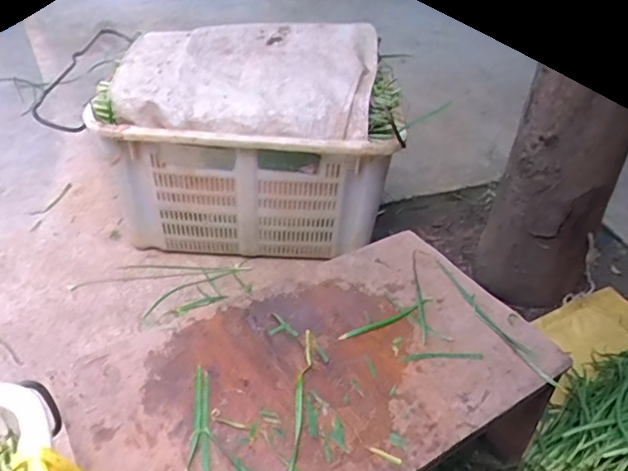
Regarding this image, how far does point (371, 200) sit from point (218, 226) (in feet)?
1.165

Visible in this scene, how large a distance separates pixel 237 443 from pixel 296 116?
628mm

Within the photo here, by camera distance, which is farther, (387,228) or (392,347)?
(387,228)

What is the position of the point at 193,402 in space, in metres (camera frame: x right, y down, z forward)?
(-0.151, 0.210, 0.657)

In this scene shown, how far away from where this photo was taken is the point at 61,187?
143.7cm

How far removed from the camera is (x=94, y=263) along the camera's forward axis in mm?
1234

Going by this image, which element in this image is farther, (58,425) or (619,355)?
(619,355)

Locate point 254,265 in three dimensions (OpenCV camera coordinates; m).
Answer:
(-0.144, 0.072, 1.254)

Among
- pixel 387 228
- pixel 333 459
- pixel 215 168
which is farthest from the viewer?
pixel 387 228

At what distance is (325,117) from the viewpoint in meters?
1.032

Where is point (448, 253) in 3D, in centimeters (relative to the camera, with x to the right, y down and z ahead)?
(37.6, 5.0, 146.0)

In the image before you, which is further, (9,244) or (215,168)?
(9,244)

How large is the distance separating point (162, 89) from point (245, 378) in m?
0.605

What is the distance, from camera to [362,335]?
75.8 cm

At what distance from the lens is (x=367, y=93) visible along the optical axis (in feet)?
3.367

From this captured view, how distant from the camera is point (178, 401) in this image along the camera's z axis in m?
0.658

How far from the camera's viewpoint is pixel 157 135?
1.018 metres

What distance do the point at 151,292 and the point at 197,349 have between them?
0.501 meters

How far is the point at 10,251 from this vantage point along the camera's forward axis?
48.82 inches

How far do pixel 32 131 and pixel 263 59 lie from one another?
906 mm

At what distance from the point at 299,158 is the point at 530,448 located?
69.6 cm

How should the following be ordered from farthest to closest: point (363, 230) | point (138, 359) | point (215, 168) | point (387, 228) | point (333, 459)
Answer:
point (387, 228) > point (363, 230) > point (215, 168) > point (138, 359) > point (333, 459)

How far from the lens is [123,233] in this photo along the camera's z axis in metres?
1.287
